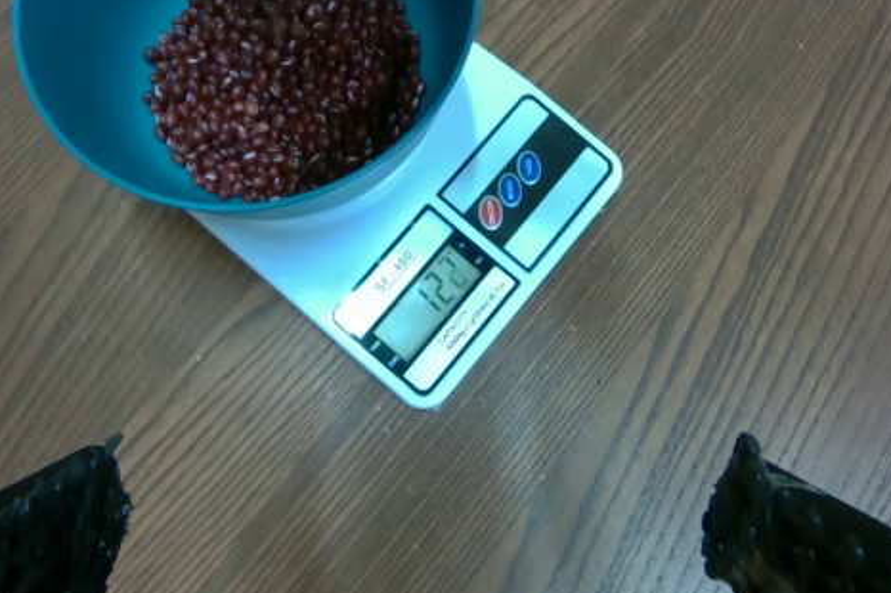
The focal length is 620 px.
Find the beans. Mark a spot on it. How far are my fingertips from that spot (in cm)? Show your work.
Where the fingertips would meet: at (422, 483), depth ≈ 9.5 cm
Beans: at (283, 81), depth ≈ 26.0 cm
Ahead = object depth − fingertip depth = 26.0 − 9.5 = 16.5 cm
Right of the fingertips ≈ -6.0 cm
Down from the fingertips ≈ -11.0 cm
Distance = √(ahead² + right² + down²) = √(16.5² + (-6.0)² + (-11.0)²) = 20.7 cm
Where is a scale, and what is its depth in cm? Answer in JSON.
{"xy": [387, 232], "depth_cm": 28.3}
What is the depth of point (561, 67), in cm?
32.3
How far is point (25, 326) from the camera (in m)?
0.297
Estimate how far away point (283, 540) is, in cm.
27.3
